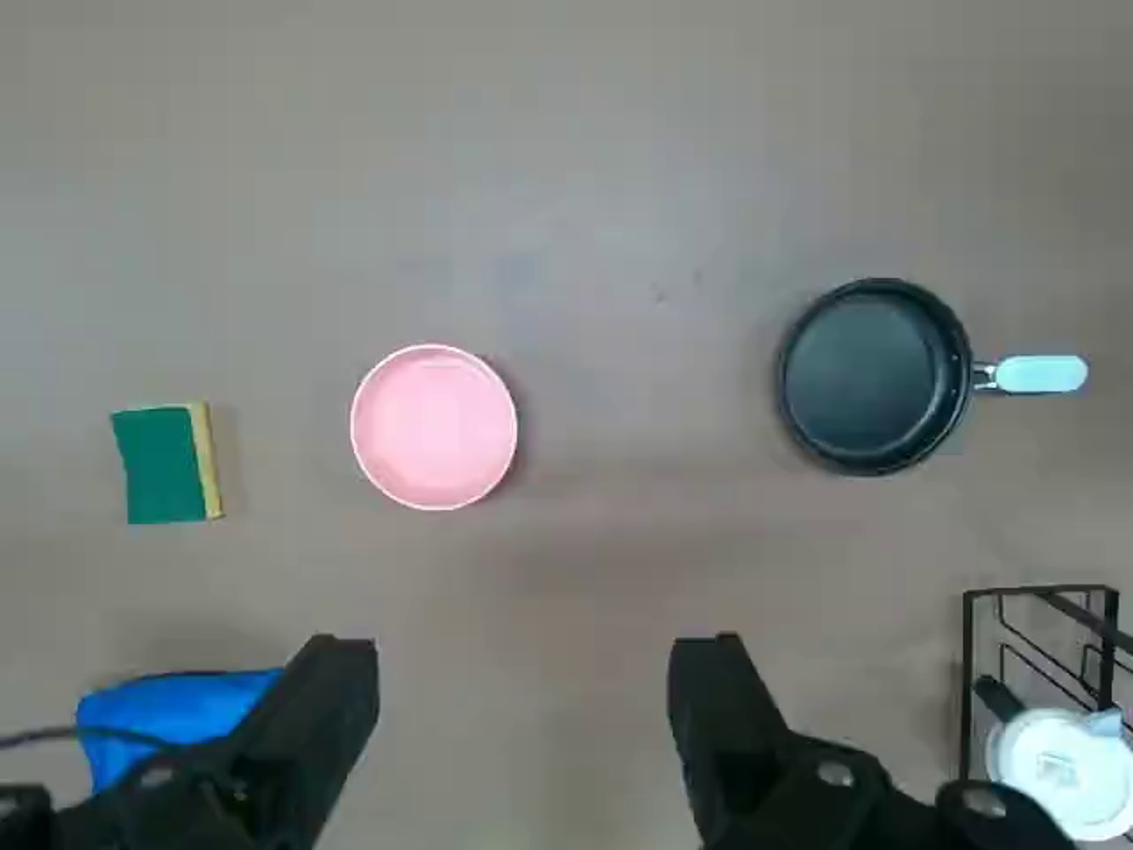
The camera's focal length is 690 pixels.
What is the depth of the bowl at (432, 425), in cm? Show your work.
Physical size ≈ 13.5 cm
Edge pixels: (349, 427), (517, 427)
Size in the image = 517 - 349 = 168 px
Depth = focal length · physical size / size in the image = 690 · 13.5 / 168 = 55.4 cm
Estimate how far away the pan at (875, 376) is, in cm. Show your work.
Physical size ≈ 14.2 cm
Edge pixels: (881, 278), (952, 431)
Size in the image = √((952 - 881)² + (431 - 278)²) = 169 px
Depth = focal length · physical size / size in the image = 690 · 14.2 / 169 = 58.0 cm
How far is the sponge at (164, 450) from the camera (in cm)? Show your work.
Physical size ≈ 10.3 cm
Edge pixels: (159, 406), (174, 524)
Size in the image = √((174 - 159)² + (524 - 406)²) = 119 px
Depth = focal length · physical size / size in the image = 690 · 10.3 / 119 = 59.7 cm
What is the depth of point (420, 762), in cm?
64.8
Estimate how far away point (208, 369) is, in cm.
59.7
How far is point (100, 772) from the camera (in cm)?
61.5
